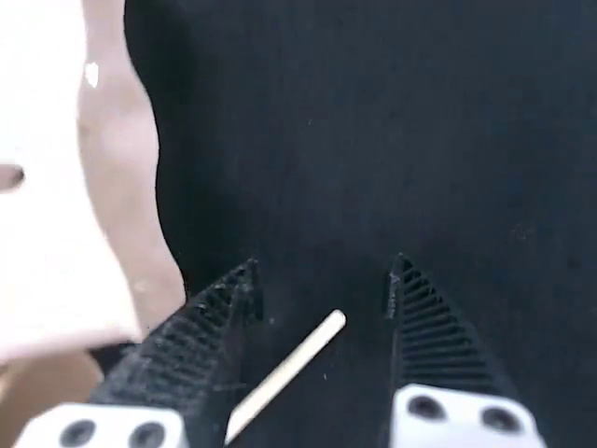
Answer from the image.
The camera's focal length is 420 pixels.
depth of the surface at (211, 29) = 183 millimeters
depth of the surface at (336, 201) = 178 millimeters
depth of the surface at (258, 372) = 170 millimeters
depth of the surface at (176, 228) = 175 millimeters
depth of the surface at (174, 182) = 176 millimeters
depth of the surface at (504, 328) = 177 millimeters
